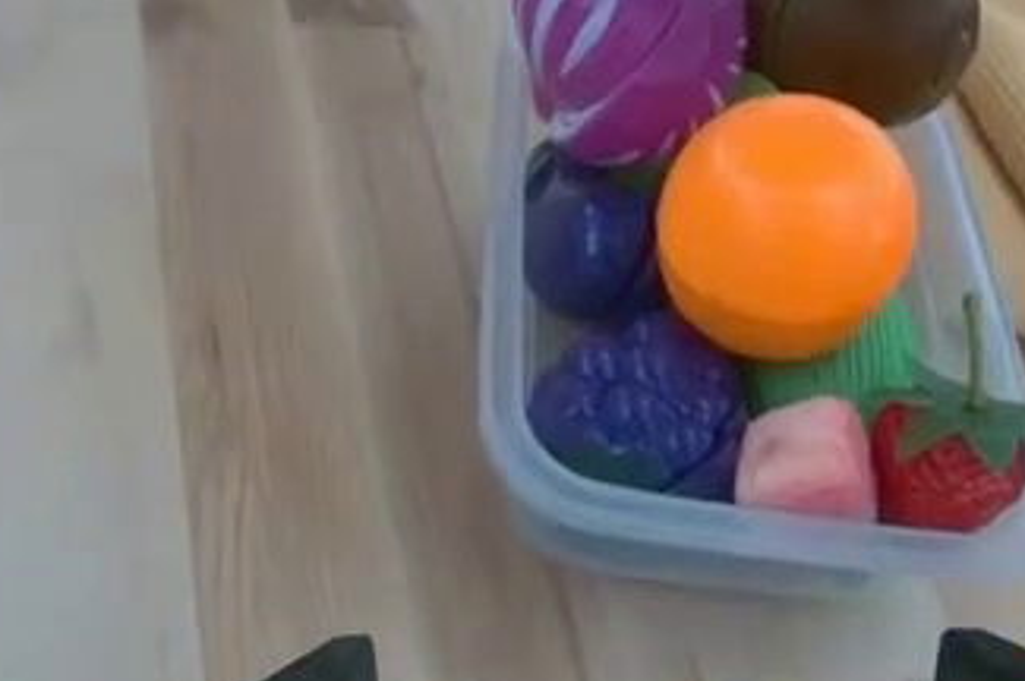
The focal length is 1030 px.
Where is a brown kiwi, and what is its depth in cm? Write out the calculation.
Position in the image: (862, 14)
Edges: (749, 22), (976, 22)
Apparent size = 976 - 749 = 227 px
Physical size: about 5.0 cm
Depth = focal length * physical size / apparent size = 1030 * 5.0 / 227 = 22.7 cm
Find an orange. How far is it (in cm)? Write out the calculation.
Position in the image: (786, 209)
Edges: (786, 96), (786, 357)
Apparent size = 357 - 96 = 261 px
Physical size: about 5.1 cm
Depth = focal length * physical size / apparent size = 1030 * 5.1 / 261 = 20.1 cm
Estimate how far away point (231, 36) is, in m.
0.301
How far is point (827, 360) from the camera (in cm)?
22.4
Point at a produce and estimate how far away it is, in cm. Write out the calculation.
Position in the image: (632, 11)
Edges: (518, 42), (745, 42)
Apparent size = 745 - 518 = 227 px
Physical size: about 5.0 cm
Depth = focal length * physical size / apparent size = 1030 * 5.0 / 227 = 22.7 cm
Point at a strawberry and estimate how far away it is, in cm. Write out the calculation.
Position in the image: (954, 436)
Edges: (912, 388), (1011, 507)
Apparent size = sqrt((1011 - 912)^2 + (507 - 388)^2) = 155 px
Physical size: about 3.0 cm
Depth = focal length * physical size / apparent size = 1030 * 3.0 / 155 = 19.9 cm
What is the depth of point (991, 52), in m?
0.346
